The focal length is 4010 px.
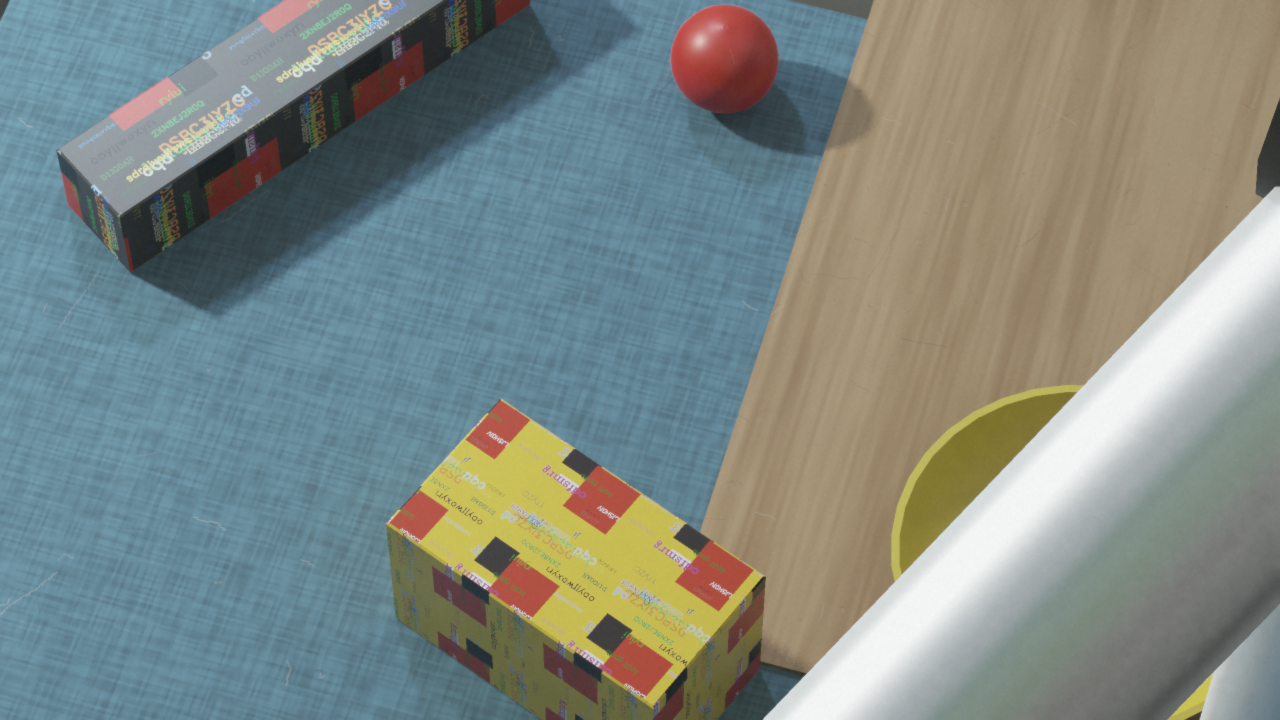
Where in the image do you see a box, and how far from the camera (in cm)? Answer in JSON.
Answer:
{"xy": [571, 583], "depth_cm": 141.8}

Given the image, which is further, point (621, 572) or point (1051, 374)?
point (1051, 374)

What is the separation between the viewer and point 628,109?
1.613 meters

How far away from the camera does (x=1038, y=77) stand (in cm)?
161.9

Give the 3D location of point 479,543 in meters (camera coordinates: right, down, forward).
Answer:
(-0.057, 0.065, 1.426)

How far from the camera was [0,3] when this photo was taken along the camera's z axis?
2.426 metres

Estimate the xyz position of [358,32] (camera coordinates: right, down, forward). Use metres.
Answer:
(-0.111, -0.129, 1.583)

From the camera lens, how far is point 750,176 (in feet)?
5.239

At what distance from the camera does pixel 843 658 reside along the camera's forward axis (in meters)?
0.910

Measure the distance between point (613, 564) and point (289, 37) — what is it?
0.286 metres

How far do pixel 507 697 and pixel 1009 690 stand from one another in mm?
606

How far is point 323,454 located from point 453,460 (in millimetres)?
101

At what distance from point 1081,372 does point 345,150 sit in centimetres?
30.7

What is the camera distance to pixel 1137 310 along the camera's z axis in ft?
5.124

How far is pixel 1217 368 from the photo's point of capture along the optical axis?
885mm

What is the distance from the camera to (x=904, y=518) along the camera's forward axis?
4.865 ft

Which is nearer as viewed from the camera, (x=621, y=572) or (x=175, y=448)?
(x=621, y=572)
